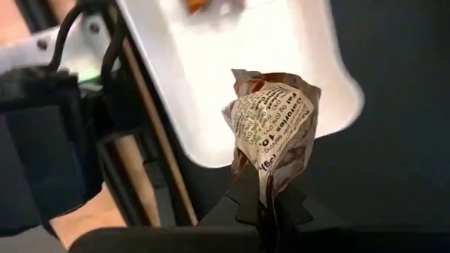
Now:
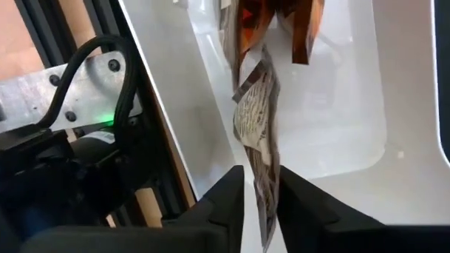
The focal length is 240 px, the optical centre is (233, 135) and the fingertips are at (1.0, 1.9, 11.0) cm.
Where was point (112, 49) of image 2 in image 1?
[92, 14]
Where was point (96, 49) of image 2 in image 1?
[78, 14]
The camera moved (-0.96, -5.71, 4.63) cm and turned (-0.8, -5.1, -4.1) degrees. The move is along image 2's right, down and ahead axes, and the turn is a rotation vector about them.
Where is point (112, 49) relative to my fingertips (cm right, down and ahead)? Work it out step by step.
In image 1: (92, 14)
Lens distortion: small
Without the rotation = (92, 14) rotated by (0.8, 5.1, 4.1) degrees = (127, 7)
Parallax in y = 7 - 49 = -42 px
Pixels from centre = 7 - 135 = -128 px
Depth = (focal length * move down - pixels from centre * move ahead) / parallax = (240 * (-5.71) - (-128) * 4.63) / (-42) = (-1370.4 - (-592.64)) / (-42) = -777.76 / (-42) = 18.5 cm
Right of the camera = (x - centre x) * depth / focal length = (112 - 233) * 18.5 / 240 = -9.3 cm
Down from the camera = (y - centre y) * depth / focal length = (49 - 135) * 18.5 / 240 = -6.6 cm
From the fingertips = (right, down, depth) - fingertips = (-9.3, -6.6, 18.5) - (1.0, 1.9, 11.0) = (-10.3, -8.5, 7.5) cm
Between the fingers? no
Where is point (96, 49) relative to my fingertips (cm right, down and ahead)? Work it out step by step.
In image 1: (78, 14)
Lens distortion: small
Without the rotation = (78, 14) rotated by (0.8, 5.1, 4.1) degrees = (114, 6)
Parallax in y = 6 - 49 = -43 px
Pixels from centre = 6 - 135 = -129 px
Depth = (focal length * move down - pixels from centre * move ahead) / parallax = (240 * (-5.71) - (-129) * 4.63) / (-43) = (-1370.4 - (-597.27)) / (-43) = -773.13 / (-43) = 18.0 cm
Right of the camera = (x - centre x) * depth / focal length = (96 - 233) * 18.0 / 240 = -10.3 cm
Down from the camera = (y - centre y) * depth / focal length = (49 - 135) * 18.0 / 240 = -6.5 cm
From the fingertips = (right, down, depth) - fingertips = (-10.3, -6.5, 18.0) - (1.0, 1.9, 11.0) = (-11.3, -8.4, 7.0) cm
Between the fingers? no
